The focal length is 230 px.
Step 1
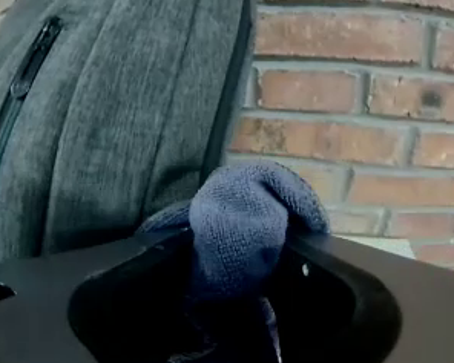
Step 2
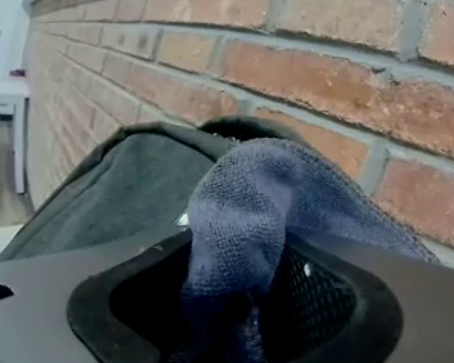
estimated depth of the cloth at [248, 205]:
90mm.
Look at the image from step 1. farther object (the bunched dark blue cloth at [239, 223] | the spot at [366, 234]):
The spot at [366, 234].
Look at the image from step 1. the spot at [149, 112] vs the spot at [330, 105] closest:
The spot at [149, 112].
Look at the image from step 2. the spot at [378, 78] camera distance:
136mm.
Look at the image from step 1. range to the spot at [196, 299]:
98mm.
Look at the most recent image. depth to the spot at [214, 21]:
214mm.
